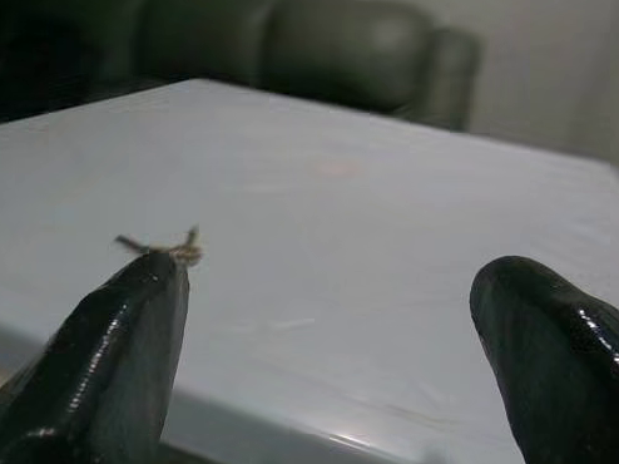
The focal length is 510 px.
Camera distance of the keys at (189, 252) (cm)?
35.5 cm
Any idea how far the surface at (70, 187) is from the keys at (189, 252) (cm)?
15.3 cm
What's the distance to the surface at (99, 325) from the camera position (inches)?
2.7 in
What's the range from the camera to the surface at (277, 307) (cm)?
30.6 cm
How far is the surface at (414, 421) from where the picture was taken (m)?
0.234 m
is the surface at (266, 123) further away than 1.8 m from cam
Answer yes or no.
no
